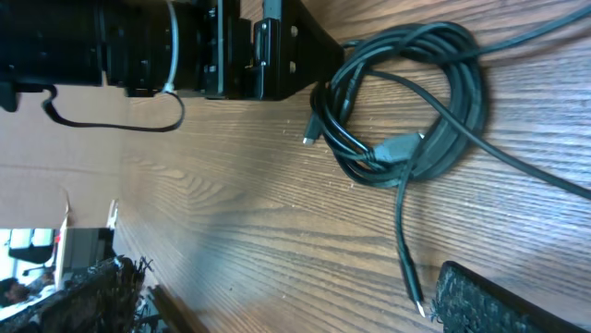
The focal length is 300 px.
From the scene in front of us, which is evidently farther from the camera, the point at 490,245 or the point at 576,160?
the point at 490,245

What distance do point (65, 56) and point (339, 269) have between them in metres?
0.216

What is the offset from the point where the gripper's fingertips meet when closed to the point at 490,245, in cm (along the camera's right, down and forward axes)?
(10.3, 0.7, 6.0)

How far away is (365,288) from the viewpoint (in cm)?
20.9

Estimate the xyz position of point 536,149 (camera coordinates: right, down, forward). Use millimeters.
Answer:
(118, -8, 144)

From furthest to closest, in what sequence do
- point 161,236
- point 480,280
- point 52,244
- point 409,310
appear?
point 52,244 → point 161,236 → point 409,310 → point 480,280

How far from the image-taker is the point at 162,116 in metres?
0.588

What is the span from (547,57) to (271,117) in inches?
8.71

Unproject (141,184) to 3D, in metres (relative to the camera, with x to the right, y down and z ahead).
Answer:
(-0.333, 0.043, 0.657)

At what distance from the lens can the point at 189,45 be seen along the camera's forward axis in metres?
0.178

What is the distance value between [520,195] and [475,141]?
0.034 m

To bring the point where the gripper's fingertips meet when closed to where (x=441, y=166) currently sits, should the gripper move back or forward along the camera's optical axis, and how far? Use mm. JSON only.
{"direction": "forward", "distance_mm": 76}

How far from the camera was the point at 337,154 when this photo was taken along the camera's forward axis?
22.9cm

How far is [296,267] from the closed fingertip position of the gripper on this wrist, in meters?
0.177

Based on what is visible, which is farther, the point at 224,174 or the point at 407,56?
the point at 224,174

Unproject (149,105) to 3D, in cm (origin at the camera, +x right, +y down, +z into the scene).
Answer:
(-32.4, -13.3, 67.2)

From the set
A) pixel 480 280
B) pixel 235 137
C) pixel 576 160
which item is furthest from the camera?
pixel 235 137

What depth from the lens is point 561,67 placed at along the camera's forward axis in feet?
0.459

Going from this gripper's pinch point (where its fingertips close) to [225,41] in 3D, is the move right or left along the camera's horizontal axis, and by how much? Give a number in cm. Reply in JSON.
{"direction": "left", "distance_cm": 3.9}

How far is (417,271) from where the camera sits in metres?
0.182

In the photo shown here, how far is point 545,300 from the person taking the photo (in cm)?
13.7

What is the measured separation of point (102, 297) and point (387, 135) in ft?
0.596

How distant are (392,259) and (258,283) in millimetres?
159

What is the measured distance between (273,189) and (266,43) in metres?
0.155

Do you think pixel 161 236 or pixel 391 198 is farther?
pixel 161 236

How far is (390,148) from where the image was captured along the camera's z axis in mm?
195

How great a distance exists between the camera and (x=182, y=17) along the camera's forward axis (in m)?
0.176
